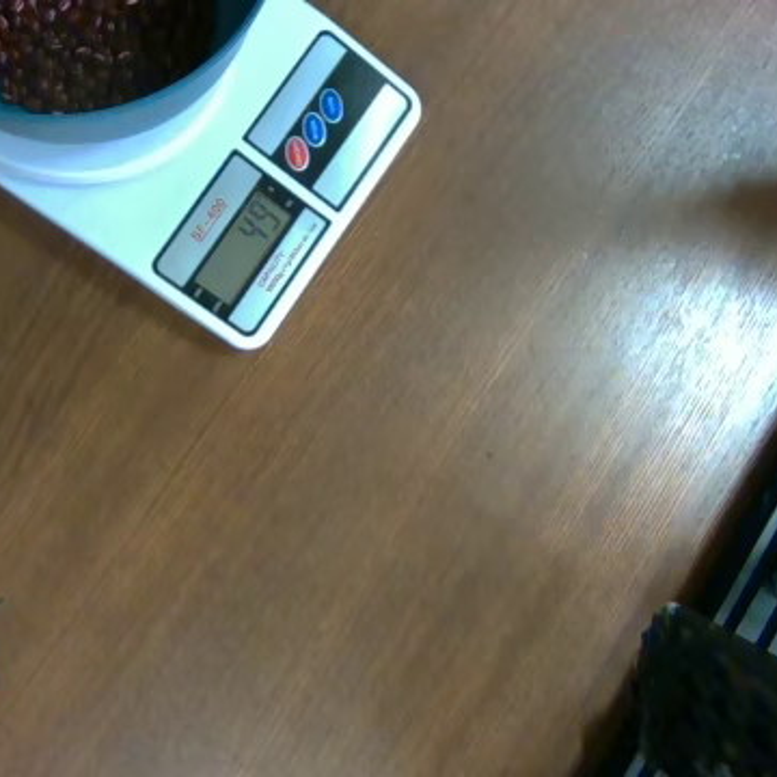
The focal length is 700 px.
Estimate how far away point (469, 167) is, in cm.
35.9
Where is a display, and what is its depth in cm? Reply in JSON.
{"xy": [247, 244], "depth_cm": 32.3}
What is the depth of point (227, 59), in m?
0.248
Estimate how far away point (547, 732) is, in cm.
35.2
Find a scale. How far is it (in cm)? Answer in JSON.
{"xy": [212, 201], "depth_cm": 31.9}
